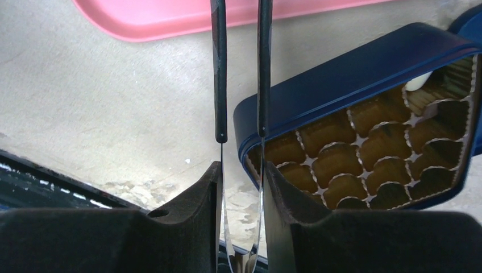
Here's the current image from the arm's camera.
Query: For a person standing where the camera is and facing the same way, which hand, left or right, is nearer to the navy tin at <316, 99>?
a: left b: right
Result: b
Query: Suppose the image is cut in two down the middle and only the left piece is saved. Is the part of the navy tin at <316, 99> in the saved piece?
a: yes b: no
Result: b
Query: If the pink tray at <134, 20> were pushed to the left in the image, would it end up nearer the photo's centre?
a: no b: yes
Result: a
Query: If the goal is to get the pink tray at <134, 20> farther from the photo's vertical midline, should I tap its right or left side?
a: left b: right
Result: b
